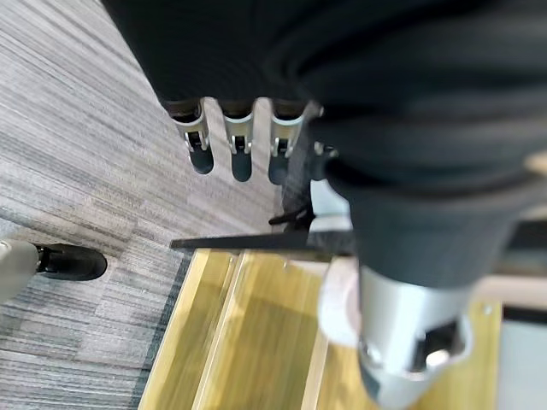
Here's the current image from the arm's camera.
**Question:** Work out whether point (246, 345) or point (155, 294) is the more distant one.
**Answer:** Point (155, 294)

**Question:** i need the depth for point (404, 363)
Roughly is fine. Spell it out.
**Answer:** Five centimetres

**Question:** distance from camera to point (122, 229)? Roughly is fine. Spell it out.
**Answer:** Fifty-six centimetres

**Question:** For point (264, 359) and point (499, 384), which is farther from the camera?
**Answer:** Point (264, 359)

**Question:** How far away from the viewer does point (207, 305) sit? Roughly is fine. Spell it out.
**Answer:** Fifty-five centimetres

**Question:** Point (246, 345) from point (499, 384), distance? Roughly is fine. Spell it out.
**Answer:** Thirty-three centimetres

